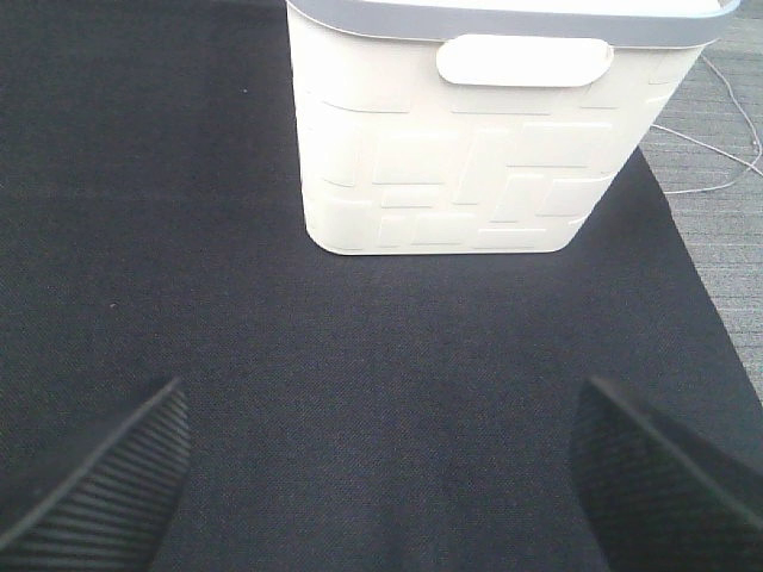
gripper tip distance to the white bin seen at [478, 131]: 256mm.
